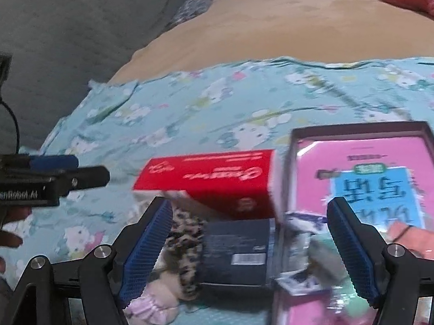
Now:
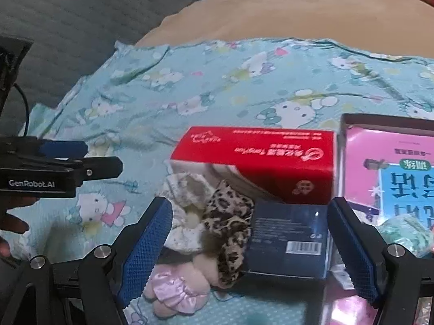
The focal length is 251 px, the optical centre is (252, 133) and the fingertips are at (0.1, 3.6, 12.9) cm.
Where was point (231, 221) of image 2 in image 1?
[181, 239]
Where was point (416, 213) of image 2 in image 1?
[372, 216]
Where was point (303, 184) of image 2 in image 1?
[245, 201]
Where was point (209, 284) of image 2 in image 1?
[175, 297]
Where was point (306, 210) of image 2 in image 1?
[251, 224]
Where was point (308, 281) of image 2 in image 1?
[255, 289]
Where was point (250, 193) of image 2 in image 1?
[202, 213]
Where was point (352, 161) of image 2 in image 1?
[303, 174]
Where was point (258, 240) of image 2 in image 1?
[208, 255]
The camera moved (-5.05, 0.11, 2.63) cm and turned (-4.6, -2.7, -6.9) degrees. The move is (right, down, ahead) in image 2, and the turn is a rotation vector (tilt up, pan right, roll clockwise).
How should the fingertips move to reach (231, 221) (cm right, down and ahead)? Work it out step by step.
Match in image 1: (181, 239)
Lens distortion: too large to triangulate
Depth ~ 20.7 cm
Right of the camera ~ -1.8 cm
Down from the camera ~ 7.6 cm
Offset = (right, down, depth) - fingertips = (-1.8, 7.6, 20.7) - (0.1, 3.6, 12.9) = (-1.9, 4.0, 7.8) cm
Would the fingertips close on that exact spot? no
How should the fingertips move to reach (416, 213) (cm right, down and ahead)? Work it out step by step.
Match in image 1: (372, 216)
Lens distortion: too large to triangulate
Depth ~ 24.0 cm
Right of the camera ~ 19.6 cm
Down from the camera ~ 9.5 cm
Offset = (right, down, depth) - fingertips = (19.6, 9.5, 24.0) - (0.1, 3.6, 12.9) = (19.5, 5.9, 11.1) cm
Would the fingertips close on that exact spot? no
